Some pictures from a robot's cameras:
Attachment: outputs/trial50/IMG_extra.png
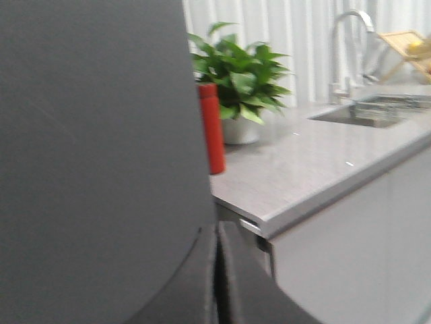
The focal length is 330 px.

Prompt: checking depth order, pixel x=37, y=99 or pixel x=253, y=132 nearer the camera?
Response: pixel x=37, y=99

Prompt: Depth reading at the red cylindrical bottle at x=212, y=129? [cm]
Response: 83.5

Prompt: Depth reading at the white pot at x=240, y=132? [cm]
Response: 109.3

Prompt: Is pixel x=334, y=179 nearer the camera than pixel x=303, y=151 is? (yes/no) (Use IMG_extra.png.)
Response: yes

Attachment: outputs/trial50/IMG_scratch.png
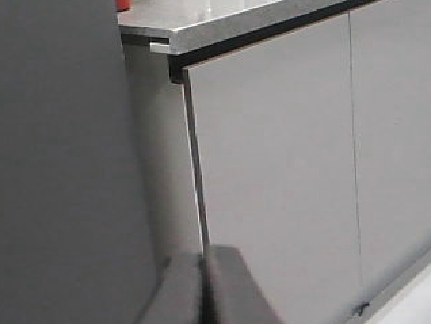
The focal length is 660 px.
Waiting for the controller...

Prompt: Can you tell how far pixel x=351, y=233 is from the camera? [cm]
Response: 155.4

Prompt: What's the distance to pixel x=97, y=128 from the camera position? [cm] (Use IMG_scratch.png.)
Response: 88.9

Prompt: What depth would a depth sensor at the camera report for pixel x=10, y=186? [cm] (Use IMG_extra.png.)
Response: 36.1

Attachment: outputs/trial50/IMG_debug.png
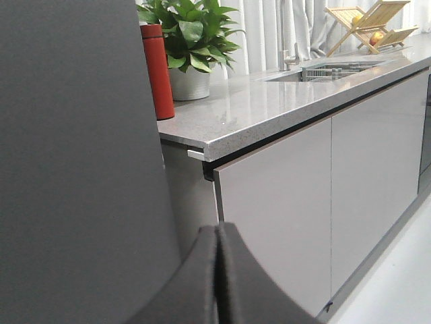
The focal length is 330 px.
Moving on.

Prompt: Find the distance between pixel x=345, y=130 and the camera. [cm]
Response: 107.4

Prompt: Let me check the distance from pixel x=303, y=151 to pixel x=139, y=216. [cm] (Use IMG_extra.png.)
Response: 64.2

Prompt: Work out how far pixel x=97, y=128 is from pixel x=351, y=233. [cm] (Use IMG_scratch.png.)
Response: 84.3

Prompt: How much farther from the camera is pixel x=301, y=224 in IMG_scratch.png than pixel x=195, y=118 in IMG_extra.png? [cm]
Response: 87.3

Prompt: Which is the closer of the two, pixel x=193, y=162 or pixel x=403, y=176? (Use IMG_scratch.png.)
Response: pixel x=193, y=162

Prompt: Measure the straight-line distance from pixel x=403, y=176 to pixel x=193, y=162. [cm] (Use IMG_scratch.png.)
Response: 78.7

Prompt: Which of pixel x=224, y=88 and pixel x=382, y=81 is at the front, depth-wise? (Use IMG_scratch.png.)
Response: pixel x=224, y=88

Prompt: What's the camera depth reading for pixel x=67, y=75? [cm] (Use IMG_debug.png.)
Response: 44.9

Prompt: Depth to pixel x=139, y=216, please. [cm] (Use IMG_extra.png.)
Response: 47.1

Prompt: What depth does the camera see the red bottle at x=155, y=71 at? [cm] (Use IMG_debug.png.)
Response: 82.5

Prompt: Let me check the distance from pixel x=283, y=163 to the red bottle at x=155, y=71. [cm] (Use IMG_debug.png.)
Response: 39.8

